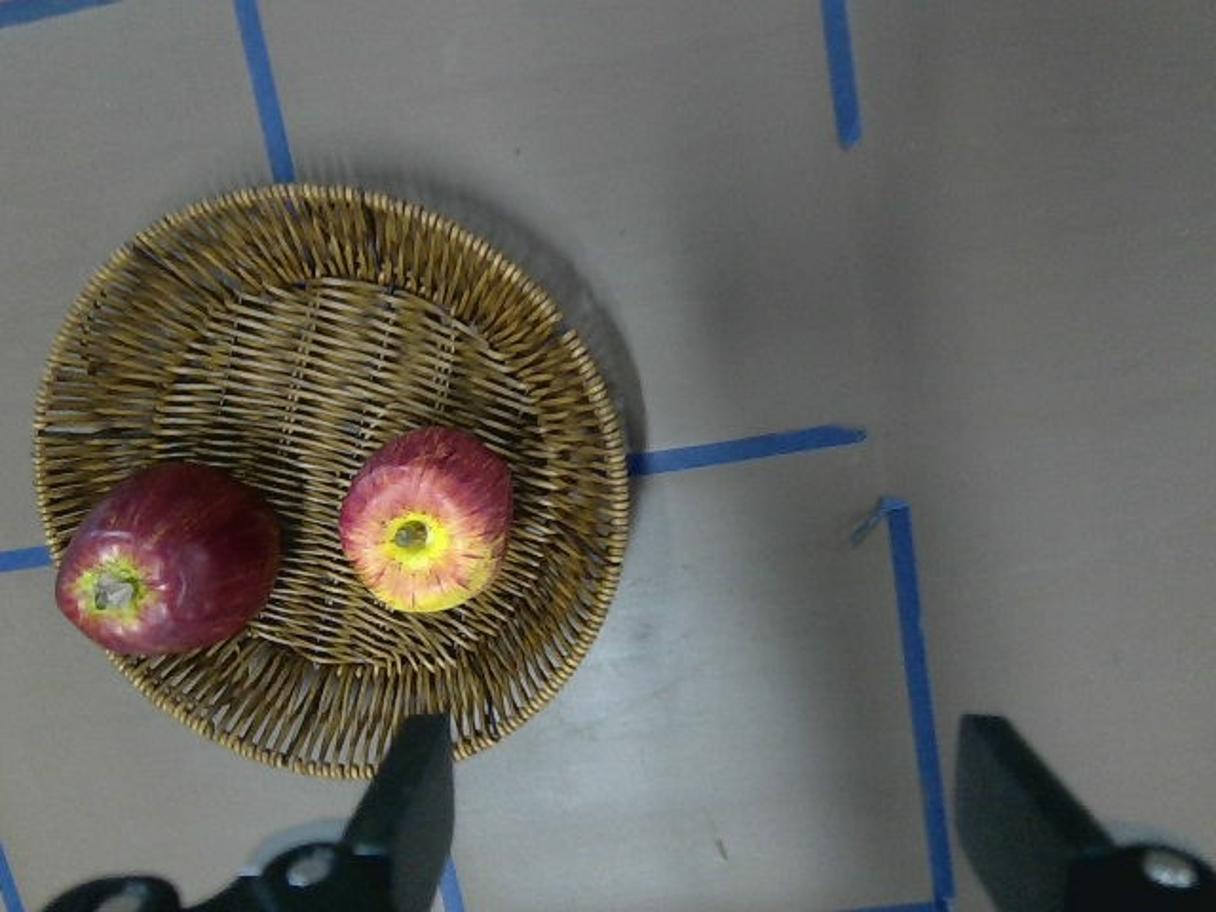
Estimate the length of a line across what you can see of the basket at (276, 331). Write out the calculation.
True span: about 24.4 cm
Edges: (181, 211), (487, 746)
Apparent span = sqrt((487 - 181)^2 + (746 - 211)^2) = 616 px
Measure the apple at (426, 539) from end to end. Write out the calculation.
True span: about 6.8 cm
Edges: (426, 428), (426, 610)
Apparent span = 610 - 428 = 182 px
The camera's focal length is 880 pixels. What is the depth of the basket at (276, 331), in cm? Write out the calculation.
Distance from the camera = focal length * true span / apparent span = 880 * 24.4 / 616 = 34.9 cm
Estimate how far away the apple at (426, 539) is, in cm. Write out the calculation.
Distance from the camera = focal length * true span / apparent span = 880 * 6.8 / 182 = 32.9 cm
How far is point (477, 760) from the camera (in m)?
0.411
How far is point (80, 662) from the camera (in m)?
0.410
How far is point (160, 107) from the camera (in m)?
0.354
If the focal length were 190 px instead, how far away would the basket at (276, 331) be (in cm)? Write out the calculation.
Distance from the camera = focal length * true span / apparent span = 190 * 24.4 / 616 = 7.5 cm
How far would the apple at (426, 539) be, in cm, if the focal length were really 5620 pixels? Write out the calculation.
Distance from the camera = focal length * true span / apparent span = 5620 * 6.8 / 182 = 210.0 cm
